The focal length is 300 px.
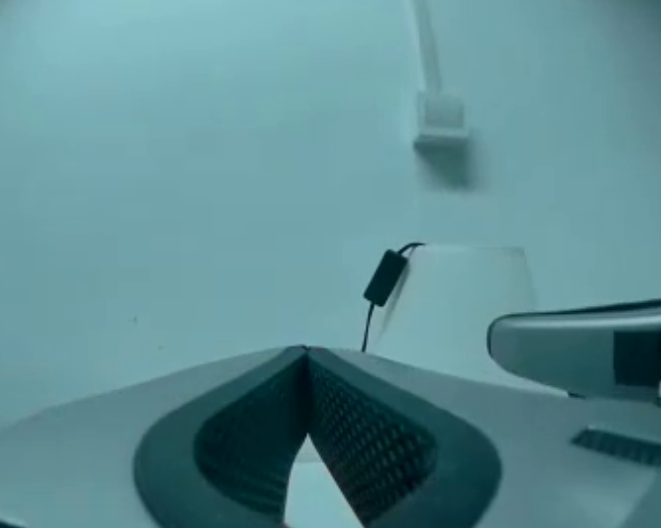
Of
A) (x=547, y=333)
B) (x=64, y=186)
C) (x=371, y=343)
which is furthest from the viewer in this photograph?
(x=64, y=186)

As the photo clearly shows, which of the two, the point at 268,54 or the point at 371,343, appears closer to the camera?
the point at 371,343

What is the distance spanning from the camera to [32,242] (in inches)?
18.08

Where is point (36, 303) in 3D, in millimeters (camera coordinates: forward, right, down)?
(461, -591, 113)

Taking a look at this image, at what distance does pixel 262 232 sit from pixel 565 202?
55.5cm

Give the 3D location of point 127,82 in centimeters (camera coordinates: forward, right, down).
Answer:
(45.9, -41.9, -36.0)

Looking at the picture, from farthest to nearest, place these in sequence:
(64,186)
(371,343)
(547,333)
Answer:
(64,186) > (371,343) > (547,333)

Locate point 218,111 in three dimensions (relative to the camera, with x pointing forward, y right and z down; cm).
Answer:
(46.2, -19.9, -26.7)

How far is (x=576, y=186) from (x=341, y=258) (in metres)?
0.480

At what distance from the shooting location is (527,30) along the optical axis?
476 mm

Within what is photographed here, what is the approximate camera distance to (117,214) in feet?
1.515

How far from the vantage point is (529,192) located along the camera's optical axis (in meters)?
0.480

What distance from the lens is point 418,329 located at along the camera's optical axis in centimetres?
29.0

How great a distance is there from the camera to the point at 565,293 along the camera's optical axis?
48.6 cm

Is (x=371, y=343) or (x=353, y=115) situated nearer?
(x=371, y=343)

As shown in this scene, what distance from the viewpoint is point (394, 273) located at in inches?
12.10

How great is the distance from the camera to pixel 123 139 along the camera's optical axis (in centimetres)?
46.0

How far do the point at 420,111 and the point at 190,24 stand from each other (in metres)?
0.512

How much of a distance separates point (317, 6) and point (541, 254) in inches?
25.30

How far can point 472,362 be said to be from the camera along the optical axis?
0.858 feet

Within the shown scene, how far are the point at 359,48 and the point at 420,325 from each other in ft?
1.608

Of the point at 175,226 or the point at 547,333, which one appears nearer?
the point at 547,333

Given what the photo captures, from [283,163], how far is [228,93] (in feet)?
0.579
